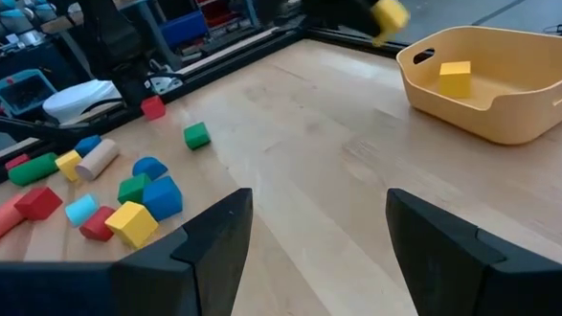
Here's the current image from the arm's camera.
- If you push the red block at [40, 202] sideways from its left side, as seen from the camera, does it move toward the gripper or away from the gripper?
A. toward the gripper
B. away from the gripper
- A
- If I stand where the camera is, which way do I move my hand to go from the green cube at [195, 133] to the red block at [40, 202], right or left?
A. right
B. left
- B
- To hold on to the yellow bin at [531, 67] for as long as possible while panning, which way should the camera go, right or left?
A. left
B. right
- B
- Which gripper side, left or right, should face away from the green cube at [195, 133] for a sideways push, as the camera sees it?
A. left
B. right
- B
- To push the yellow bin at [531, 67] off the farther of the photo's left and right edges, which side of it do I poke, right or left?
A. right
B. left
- A
